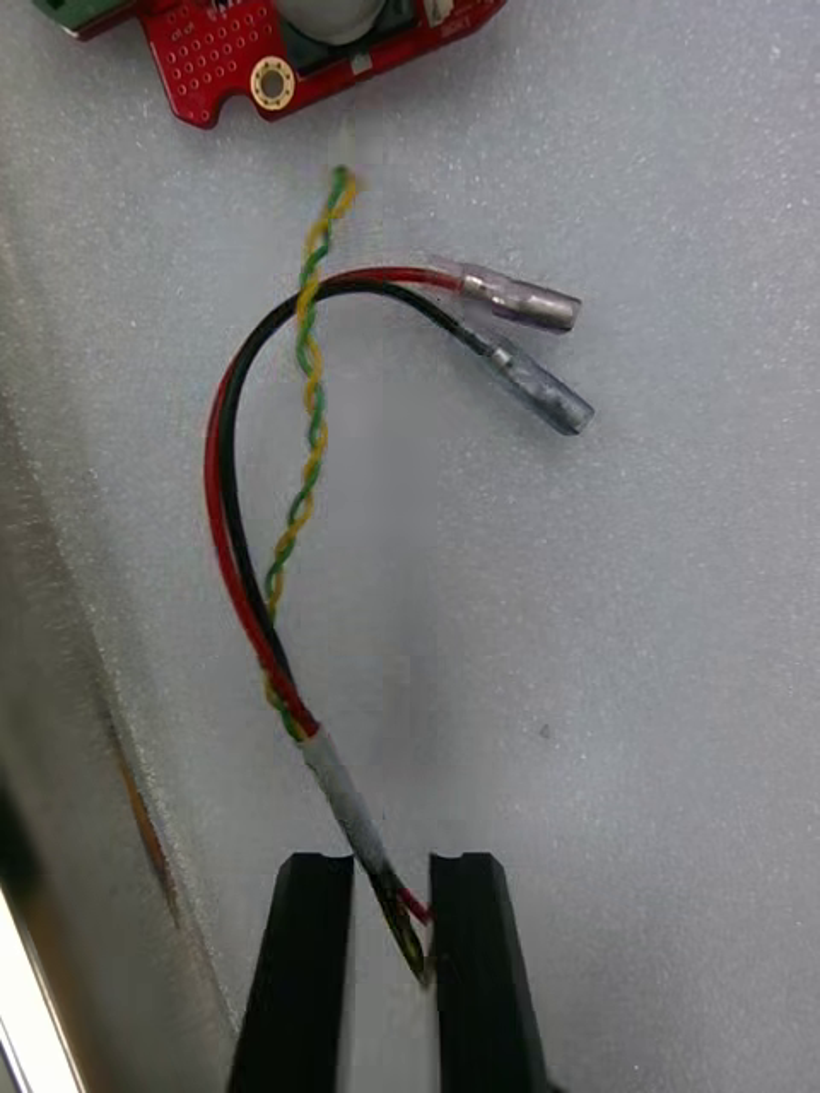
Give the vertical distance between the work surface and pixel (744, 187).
0.0 cm
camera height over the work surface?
10.4 cm
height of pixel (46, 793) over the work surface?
1.5 cm
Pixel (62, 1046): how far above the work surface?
2.6 cm
